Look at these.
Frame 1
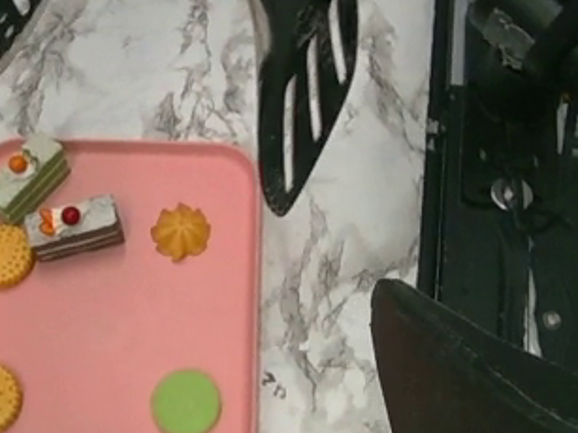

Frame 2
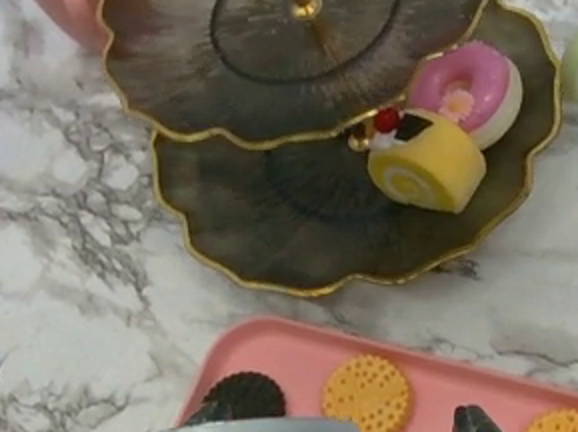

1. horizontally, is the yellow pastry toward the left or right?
right
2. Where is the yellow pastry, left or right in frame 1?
left
